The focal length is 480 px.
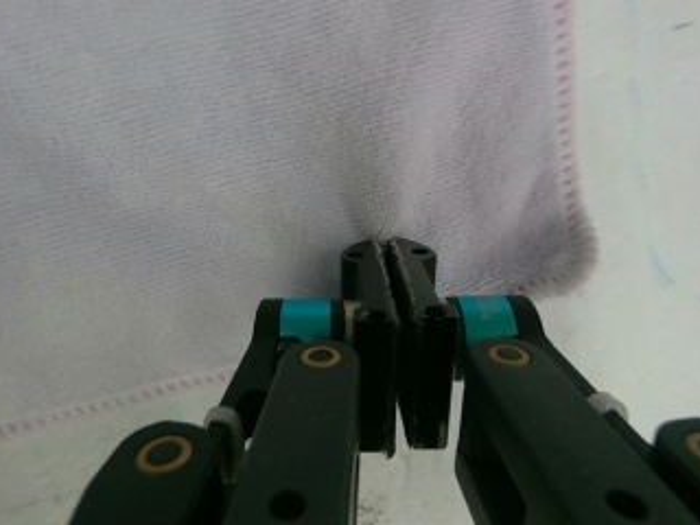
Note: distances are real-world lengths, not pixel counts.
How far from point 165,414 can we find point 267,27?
0.09 meters

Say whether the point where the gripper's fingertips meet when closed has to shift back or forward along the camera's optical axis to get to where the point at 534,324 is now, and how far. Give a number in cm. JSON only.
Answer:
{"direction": "back", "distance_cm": 2.9}

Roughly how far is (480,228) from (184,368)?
2.97 inches

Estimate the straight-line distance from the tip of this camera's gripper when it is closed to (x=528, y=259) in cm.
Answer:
3.9

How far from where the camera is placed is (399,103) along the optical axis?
0.334 feet

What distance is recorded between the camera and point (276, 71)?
96 mm

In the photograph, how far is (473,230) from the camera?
0.11 meters

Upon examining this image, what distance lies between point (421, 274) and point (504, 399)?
27mm

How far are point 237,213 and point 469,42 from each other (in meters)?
0.06

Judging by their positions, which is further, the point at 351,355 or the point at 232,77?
the point at 232,77

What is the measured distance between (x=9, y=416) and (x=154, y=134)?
7.0cm

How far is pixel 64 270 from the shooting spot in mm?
97

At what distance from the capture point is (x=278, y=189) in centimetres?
10.1

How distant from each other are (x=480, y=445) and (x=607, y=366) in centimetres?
7.4

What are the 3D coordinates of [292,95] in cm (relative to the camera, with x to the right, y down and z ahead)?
(-1.2, -3.4, 9.7)

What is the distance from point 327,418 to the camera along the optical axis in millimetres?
60

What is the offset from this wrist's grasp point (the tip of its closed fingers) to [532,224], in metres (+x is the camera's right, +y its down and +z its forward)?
(0.039, -0.016, 0.002)

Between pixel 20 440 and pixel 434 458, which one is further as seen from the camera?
pixel 434 458

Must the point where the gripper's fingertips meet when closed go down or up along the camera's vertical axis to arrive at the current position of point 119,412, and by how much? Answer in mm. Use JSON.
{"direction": "down", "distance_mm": 28}

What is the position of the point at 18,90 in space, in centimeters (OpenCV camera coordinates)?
(-6.3, -3.3, 8.8)

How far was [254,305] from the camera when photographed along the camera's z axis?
0.350 feet

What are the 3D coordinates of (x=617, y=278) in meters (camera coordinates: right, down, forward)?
(0.068, 0.004, 0.123)

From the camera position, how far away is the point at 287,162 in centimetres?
10.0

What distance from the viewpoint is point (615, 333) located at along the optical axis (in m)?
0.13

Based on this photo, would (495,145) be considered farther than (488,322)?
Yes

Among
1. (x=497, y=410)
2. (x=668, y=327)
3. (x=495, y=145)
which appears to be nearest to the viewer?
(x=497, y=410)

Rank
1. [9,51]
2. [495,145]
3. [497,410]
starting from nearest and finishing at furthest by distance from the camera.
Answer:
[497,410] < [9,51] < [495,145]
